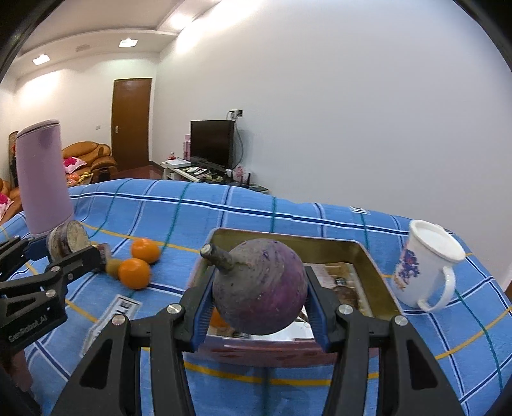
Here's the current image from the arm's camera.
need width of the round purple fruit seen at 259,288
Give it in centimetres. Roughly 4.7 cm.
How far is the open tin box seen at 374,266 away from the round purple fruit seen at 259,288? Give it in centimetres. Roughly 18.6 cm.
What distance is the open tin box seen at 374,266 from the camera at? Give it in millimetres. Roughly 201 mm.
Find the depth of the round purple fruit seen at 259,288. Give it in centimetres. Roughly 8.1 cm.
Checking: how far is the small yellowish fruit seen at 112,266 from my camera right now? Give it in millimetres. Roughly 192 mm.
